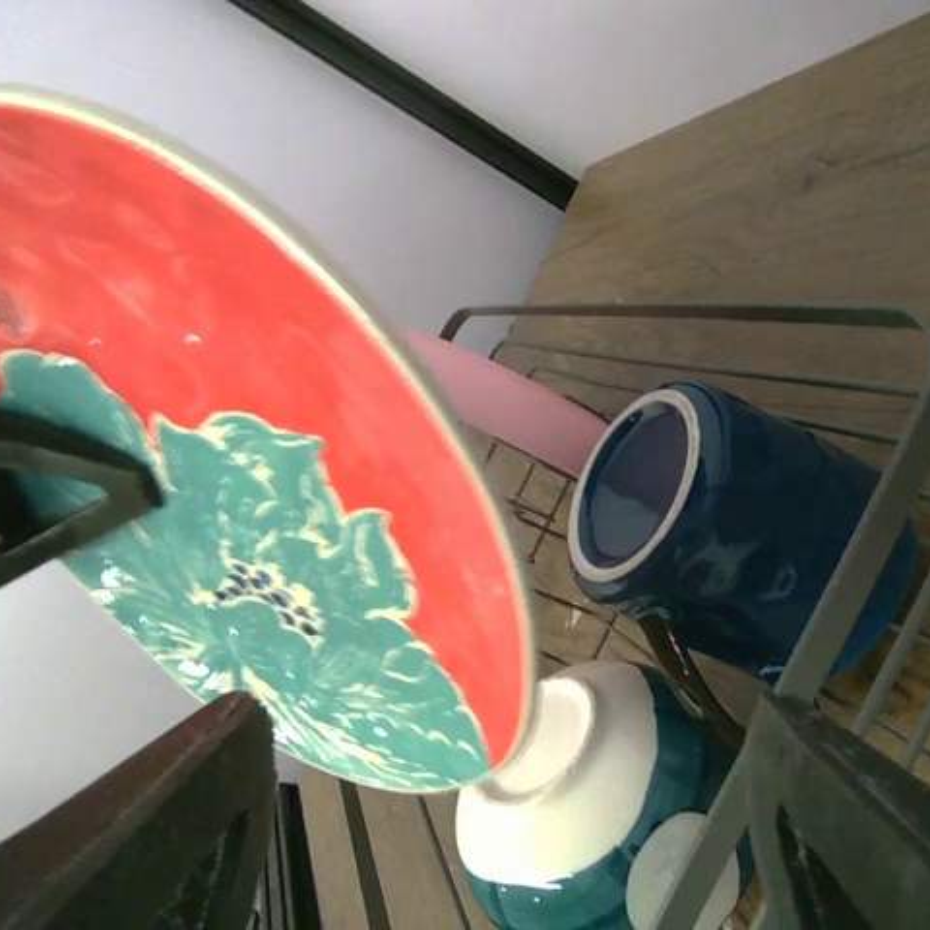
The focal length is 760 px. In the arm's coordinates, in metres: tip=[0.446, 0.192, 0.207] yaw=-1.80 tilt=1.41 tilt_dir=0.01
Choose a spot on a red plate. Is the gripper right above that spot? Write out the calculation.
Red plate: at (97, 285)
Where the gripper would land: right of the picture
Error right in the picture ≈ -0.062 m
Error up in the picture ≈ 0.125 m
Picture right, in the arm's axes = (cos(yaw), sin(yaw)) = (cos(-1.80), sin(-1.80)) = (-0.227, -0.974)
Picture up, in the arm's axes = (-sin(yaw), cos(yaw)) = (0.974, -0.227)
Move = error right * picture right + error up * picture up = -0.062 * (-0.227, -0.974) + 0.125 * (0.974, -0.227) = (0.136, 0.032) m
Goal = tip + move = (0.446, 0.192) + (0.136, 0.032) = (0.582, 0.224) m
Length of the move = sqrt(0.136^2 + 0.032^2) = 0.140 m
Lined up (within 0.02 m)? 0.140 >= 0.02, so no
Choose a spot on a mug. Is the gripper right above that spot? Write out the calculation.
Mug: at (717, 514)
Where the gripper would land: right of the picture
Error right in the picture ≈ -0.022 m
Error up in the picture ≈ 0.108 m
Picture right, in the arm's axes = (cos(yaw), sin(yaw)) = (cos(-1.80), sin(-1.80)) = (-0.227, -0.974)
Picture up, in the arm's axes = (-sin(yaw), cos(yaw)) = (0.974, -0.227)
Move = error right * picture right + error up * picture up = -0.022 * (-0.227, -0.974) + 0.108 * (0.974, -0.227) = (0.110, -0.003) m
Goal = tip + move = (0.446, 0.192) + (0.110, -0.003) = (0.556, 0.189) m
Length of the move = sqrt(0.110^2 + (-0.003)^2) = 0.110 m
Lined up (within 0.02 m)? 0.110 >= 0.02, so no
